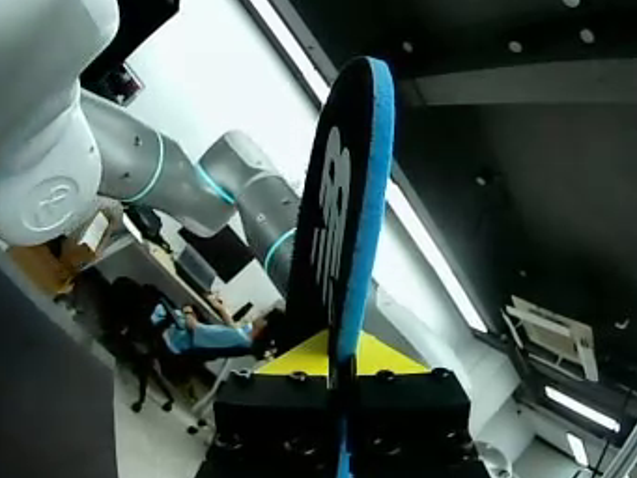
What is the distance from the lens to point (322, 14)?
2.77 metres

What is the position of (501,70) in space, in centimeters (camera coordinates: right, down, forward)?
(109.6, -98.9, 202.2)

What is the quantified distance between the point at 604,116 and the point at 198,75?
9.742 feet

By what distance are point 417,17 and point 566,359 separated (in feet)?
11.68

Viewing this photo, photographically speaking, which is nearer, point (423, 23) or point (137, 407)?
point (137, 407)

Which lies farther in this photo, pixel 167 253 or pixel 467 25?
pixel 167 253

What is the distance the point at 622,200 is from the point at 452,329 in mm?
2821

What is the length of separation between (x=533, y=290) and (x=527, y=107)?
218.3 centimetres

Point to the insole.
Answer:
(353, 191)

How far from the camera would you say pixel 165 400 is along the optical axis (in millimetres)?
2578

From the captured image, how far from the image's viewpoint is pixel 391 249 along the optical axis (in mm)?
3942

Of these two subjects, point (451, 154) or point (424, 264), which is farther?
point (424, 264)

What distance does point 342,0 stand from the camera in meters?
2.78

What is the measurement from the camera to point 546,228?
10.310 ft

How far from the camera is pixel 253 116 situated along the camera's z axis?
3.13 meters

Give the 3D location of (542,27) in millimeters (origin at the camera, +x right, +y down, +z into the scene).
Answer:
(1335, -1226, 1821)

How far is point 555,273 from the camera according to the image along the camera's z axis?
11.176 feet

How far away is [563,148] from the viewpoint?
240.7 cm
